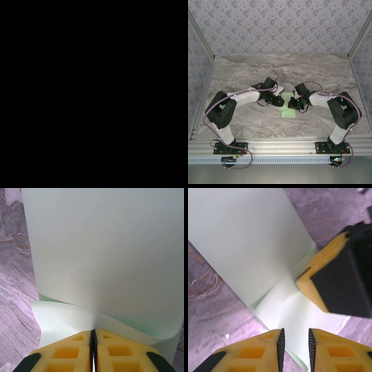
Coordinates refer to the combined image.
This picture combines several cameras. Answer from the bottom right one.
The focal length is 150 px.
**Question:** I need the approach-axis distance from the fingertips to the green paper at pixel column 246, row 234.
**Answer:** 2.5 in

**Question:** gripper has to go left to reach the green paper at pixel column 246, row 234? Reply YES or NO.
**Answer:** YES

